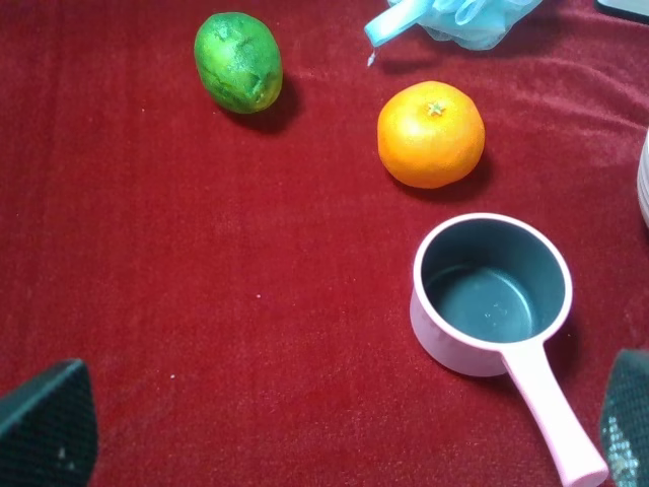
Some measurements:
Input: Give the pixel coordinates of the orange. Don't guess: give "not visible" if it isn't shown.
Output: 431,134
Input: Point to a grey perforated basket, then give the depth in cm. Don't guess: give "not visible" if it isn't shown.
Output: not visible
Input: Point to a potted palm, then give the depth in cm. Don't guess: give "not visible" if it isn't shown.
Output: not visible
